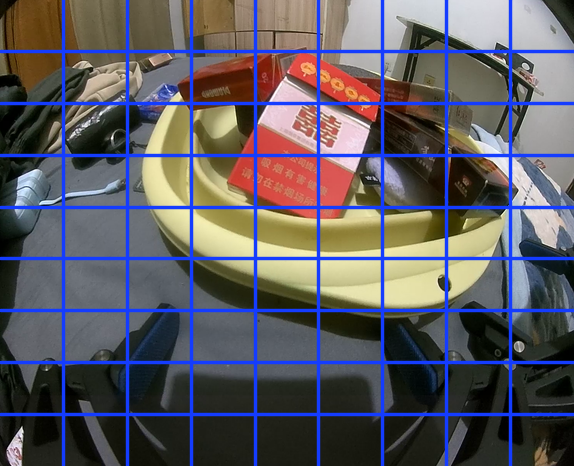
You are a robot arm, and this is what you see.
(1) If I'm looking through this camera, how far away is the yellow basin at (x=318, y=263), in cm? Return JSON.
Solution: {"estimate_cm": 7.9}
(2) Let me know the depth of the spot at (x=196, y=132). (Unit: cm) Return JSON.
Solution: {"estimate_cm": 14.2}
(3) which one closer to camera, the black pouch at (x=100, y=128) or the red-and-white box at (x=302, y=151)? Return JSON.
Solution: {"estimate": "red-and-white box"}
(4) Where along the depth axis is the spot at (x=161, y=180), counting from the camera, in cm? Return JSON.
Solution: {"estimate_cm": 10.0}
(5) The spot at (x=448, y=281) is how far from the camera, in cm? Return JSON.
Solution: {"estimate_cm": 8.2}
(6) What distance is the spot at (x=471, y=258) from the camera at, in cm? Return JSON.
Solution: {"estimate_cm": 8.8}
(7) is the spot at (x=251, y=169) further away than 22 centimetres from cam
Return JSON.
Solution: {"estimate": false}
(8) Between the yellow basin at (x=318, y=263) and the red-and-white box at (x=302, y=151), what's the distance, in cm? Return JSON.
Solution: {"estimate_cm": 5.8}
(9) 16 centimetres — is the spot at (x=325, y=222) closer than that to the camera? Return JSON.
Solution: {"estimate": true}
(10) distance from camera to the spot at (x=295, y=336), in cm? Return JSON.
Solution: {"estimate_cm": 9.8}
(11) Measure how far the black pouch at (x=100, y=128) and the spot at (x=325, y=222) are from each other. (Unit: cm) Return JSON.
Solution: {"estimate_cm": 22.4}
